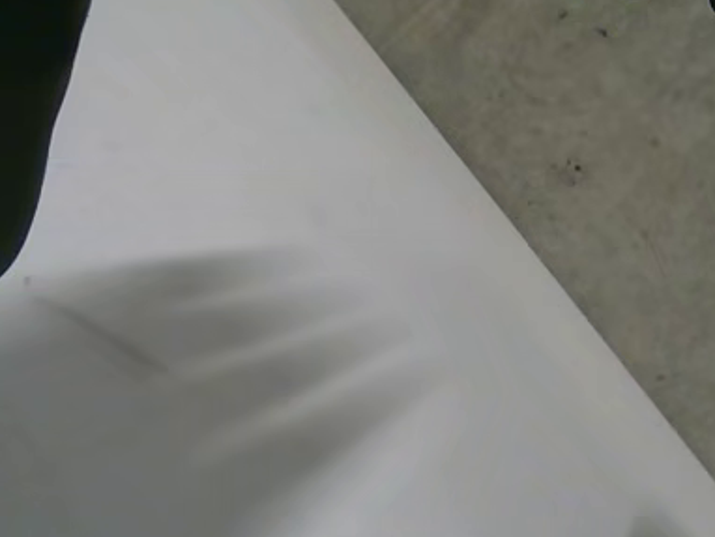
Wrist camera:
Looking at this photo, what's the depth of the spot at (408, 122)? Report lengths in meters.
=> Around 0.629 meters
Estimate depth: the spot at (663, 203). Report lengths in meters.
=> Around 0.611 meters
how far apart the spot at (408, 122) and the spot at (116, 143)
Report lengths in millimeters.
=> Around 386 millimeters
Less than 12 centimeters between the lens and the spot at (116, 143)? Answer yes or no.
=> No
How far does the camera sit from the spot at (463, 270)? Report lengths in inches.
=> Around 18.7 inches
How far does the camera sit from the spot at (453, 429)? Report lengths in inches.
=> Around 12.7 inches
